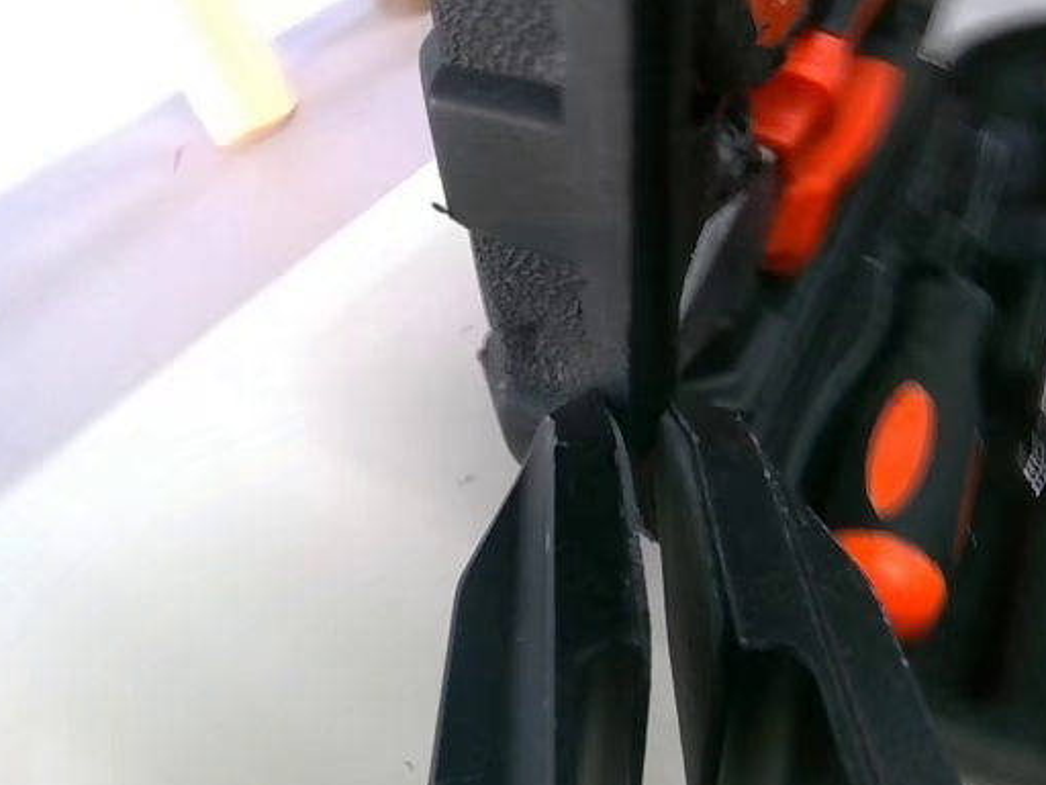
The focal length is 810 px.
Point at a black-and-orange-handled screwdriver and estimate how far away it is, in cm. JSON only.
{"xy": [899, 505], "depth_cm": 14.2}
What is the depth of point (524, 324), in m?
0.111
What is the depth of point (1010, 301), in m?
0.177
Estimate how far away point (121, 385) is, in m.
0.303
